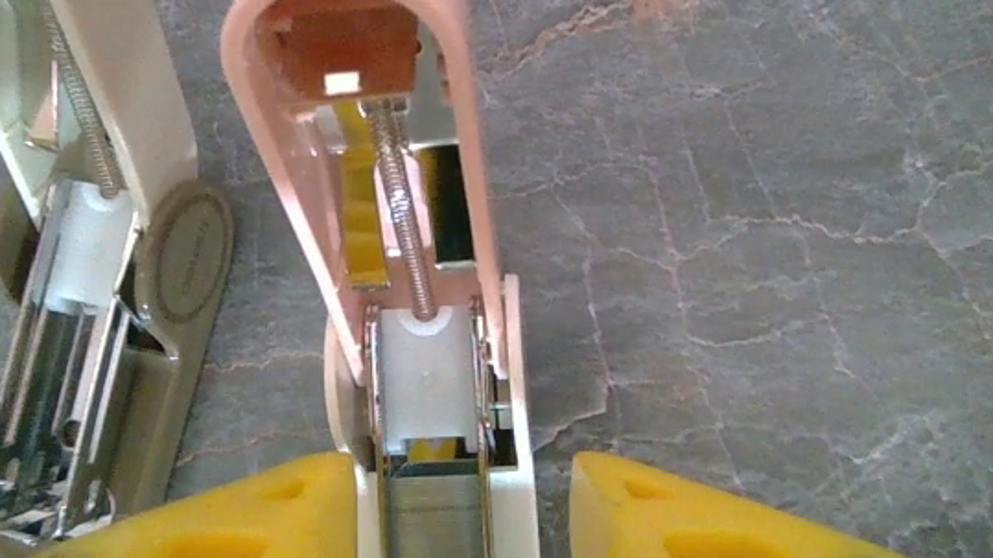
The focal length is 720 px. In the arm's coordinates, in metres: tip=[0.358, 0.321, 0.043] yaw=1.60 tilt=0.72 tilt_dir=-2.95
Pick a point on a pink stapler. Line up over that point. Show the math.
Pink stapler: pixel (404, 336)
Spot straight below the gripper: (472, 483)
Gap right in the image ≈ -0.008 m
Gap up in the image ≈ 0.020 m
Image right, in the arm's axes = (cos(yaw), sin(yaw)) = (cos(1.60), sin(1.60)) = (-0.029, 1.000)
Image up, in the arm's axes = (-sin(yaw), cos(yaw)) = (-1.000, -0.029)
Move = gap right * image right + gap up * image up = -0.008 * (-0.029, 1.000) + 0.020 * (-1.000, -0.029) = (-0.020, -0.009) m
Goal = tip + move = (0.358, 0.321) + (-0.020, -0.009) = (0.338, 0.312) m
Distance to move = sqrt((-0.020)^2 + (-0.009)^2) = 0.022 m
Lined up before moving (within 0.02 m)? 0.022 >= 0.02, so no
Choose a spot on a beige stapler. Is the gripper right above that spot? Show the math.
Beige stapler: pixel (109, 94)
Spot straight below the gripper: (472, 483)
Gap right in the image ≈ -0.043 m
Gap up in the image ≈ 0.048 m
Image right, in the arm's axes = (cos(yaw), sin(yaw)) = (cos(1.60), sin(1.60)) = (-0.029, 1.000)
Image up, in the arm's axes = (-sin(yaw), cos(yaw)) = (-1.000, -0.029)
Move = gap right * image right + gap up * image up = -0.043 * (-0.029, 1.000) + 0.048 * (-1.000, -0.029) = (-0.047, -0.044) m
Goal = tip + move = (0.358, 0.321) + (-0.047, -0.044) = (0.311, 0.277) m
Distance to move = sqrt((-0.047)^2 + (-0.044)^2) = 0.064 m
Lined up (within 0.02 m)? 0.064 >= 0.02, so no
